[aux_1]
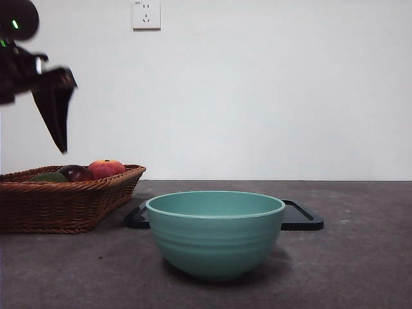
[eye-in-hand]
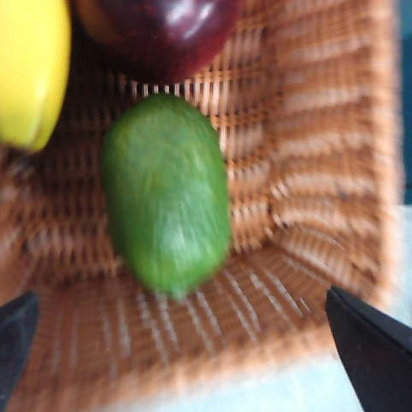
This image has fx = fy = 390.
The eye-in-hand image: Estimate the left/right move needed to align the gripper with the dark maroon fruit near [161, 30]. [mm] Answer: 10 millimetres left
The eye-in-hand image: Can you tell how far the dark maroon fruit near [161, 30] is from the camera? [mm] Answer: ~147 millimetres
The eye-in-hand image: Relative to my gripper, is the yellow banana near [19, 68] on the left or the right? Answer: left
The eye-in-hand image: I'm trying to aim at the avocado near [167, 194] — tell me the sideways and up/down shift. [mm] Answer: 8 millimetres left, 21 millimetres up
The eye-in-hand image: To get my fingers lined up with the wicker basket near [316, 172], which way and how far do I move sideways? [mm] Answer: 63 millimetres right
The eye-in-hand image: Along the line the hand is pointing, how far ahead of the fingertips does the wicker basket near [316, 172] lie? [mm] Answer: ~79 millimetres
